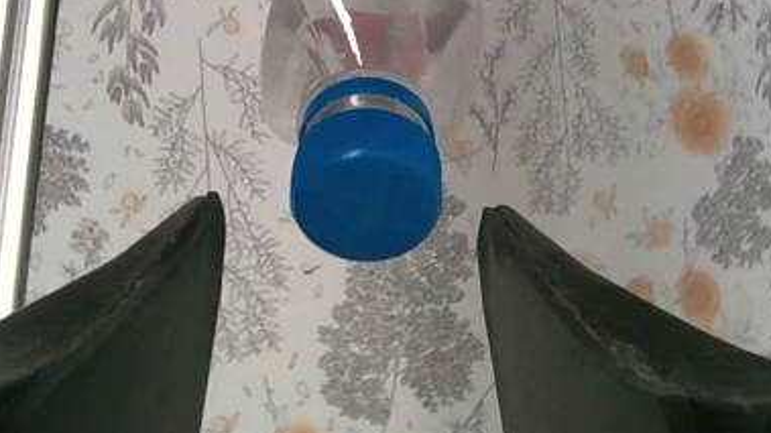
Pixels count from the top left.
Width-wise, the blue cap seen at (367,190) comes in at 2.9 cm.
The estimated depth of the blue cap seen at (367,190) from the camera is 15.3 cm.
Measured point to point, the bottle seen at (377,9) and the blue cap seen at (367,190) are 5.0 cm apart.
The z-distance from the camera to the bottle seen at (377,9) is 18.4 cm.
